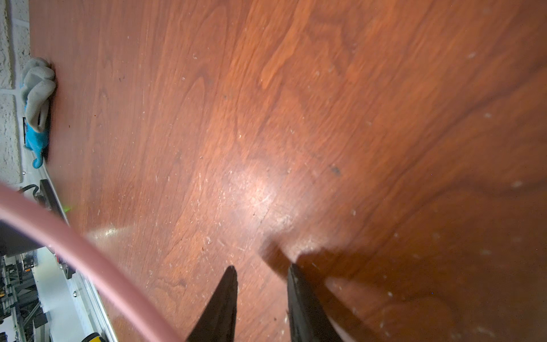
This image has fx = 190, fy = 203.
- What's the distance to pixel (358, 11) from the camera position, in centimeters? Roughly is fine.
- Around 7 centimeters.
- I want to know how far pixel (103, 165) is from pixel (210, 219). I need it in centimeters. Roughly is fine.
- Around 18 centimeters.
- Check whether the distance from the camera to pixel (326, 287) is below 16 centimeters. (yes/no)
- Yes.
